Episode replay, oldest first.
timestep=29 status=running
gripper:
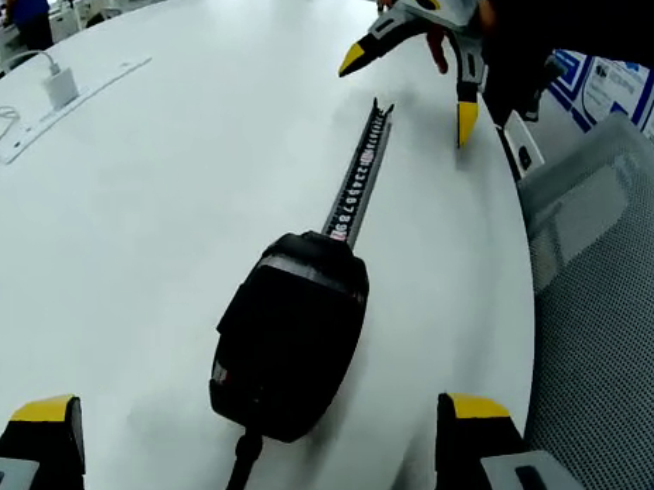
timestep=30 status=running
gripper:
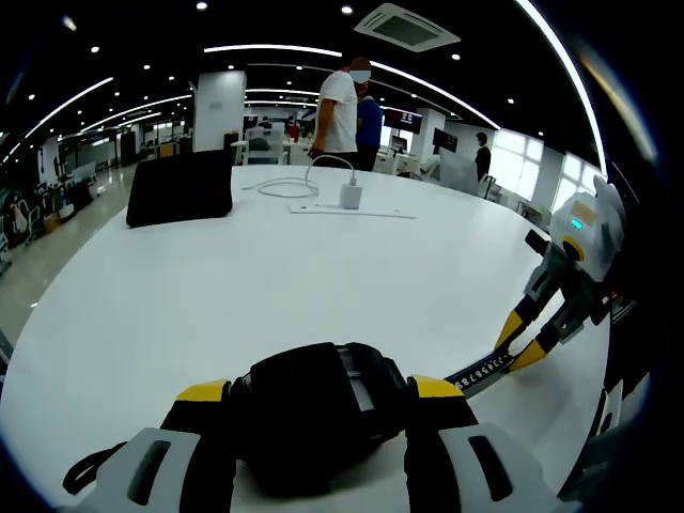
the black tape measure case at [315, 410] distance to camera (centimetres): 7
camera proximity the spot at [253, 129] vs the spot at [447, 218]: spot at [447, 218]
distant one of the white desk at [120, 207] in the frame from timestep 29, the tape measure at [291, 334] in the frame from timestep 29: white desk
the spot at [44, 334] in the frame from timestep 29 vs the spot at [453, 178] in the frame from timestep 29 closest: spot at [44, 334] in the frame from timestep 29
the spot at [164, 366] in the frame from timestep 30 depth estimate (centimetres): 14
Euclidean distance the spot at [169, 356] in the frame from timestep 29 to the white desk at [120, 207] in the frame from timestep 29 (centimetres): 13
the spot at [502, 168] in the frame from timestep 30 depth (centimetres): 390
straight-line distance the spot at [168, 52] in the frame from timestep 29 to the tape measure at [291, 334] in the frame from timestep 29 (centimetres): 54
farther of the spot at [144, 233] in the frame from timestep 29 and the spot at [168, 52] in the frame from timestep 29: spot at [168, 52] in the frame from timestep 29
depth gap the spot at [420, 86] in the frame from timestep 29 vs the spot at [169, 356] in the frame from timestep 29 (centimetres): 29
